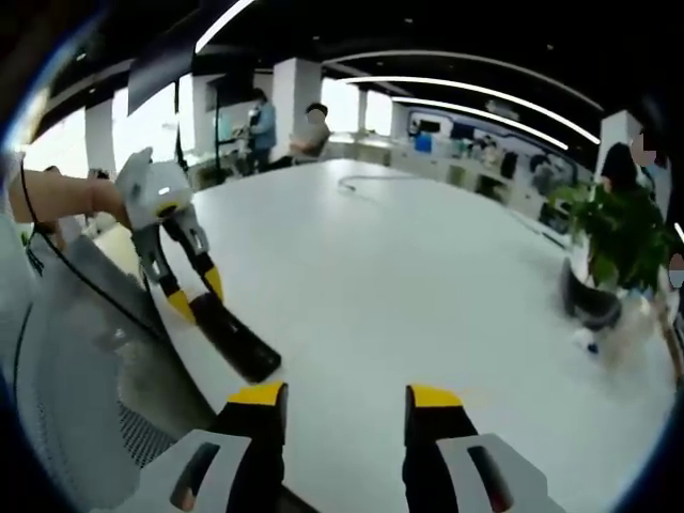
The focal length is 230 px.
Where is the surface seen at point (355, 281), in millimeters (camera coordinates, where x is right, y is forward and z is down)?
(17, 324, 11)

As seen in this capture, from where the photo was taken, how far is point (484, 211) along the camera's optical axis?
0.67m

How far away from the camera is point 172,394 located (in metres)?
0.16

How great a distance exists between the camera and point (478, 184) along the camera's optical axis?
263.1 centimetres

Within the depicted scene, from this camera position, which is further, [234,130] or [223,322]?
[234,130]

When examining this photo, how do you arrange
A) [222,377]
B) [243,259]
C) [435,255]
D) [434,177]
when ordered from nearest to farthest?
[222,377], [243,259], [435,255], [434,177]

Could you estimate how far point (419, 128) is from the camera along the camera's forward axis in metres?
3.81

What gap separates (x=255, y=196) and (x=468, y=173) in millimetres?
3042

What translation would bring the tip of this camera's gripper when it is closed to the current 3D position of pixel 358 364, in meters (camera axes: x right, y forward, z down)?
(0.004, 0.090, 0.037)

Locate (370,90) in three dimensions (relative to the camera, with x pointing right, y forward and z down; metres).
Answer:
(0.581, 3.719, -4.032)

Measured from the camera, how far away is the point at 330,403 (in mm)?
182

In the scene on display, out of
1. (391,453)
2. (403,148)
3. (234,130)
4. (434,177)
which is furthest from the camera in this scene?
(403,148)

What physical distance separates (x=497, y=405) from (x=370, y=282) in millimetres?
237

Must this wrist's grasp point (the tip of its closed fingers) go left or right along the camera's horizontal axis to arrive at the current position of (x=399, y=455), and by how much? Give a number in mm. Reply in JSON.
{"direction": "right", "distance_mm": 35}

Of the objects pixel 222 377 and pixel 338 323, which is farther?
pixel 338 323

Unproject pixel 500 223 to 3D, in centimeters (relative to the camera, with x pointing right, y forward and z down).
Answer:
(50.4, 58.8, -16.2)

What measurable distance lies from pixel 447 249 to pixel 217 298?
0.41m

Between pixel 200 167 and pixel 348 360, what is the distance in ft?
7.18

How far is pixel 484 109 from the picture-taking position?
2.90 meters

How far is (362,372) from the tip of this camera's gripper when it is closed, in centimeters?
9.3

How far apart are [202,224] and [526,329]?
679 mm

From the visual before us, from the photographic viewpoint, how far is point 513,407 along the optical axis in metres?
0.16

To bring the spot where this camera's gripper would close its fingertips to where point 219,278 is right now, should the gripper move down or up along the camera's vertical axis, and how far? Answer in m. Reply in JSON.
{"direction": "up", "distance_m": 0.050}

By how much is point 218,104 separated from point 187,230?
1.74 metres

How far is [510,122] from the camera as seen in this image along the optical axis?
9.027 ft

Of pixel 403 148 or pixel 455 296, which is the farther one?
pixel 403 148

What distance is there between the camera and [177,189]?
162mm
